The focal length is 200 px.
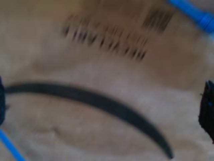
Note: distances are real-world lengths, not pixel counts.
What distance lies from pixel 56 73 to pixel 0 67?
0.241 feet

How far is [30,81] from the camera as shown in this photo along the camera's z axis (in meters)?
0.271

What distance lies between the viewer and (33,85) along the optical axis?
0.273 meters

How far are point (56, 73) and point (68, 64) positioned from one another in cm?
2.0

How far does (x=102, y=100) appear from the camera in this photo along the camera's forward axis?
0.900ft

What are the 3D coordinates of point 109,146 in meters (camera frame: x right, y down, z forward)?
(0.000, 0.095, 0.294)

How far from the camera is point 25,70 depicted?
26.8 cm

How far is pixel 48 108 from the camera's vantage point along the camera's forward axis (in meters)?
0.281

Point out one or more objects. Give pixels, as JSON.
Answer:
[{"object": "cable", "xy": [194, 14]}]

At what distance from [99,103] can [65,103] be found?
4.6 cm

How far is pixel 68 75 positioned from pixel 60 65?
16 mm

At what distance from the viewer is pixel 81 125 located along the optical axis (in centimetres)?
28.7

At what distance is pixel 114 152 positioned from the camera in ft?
0.973

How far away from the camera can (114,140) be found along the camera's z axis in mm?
291

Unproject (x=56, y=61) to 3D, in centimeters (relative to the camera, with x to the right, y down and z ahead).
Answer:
(-6.8, -2.4, 26.4)
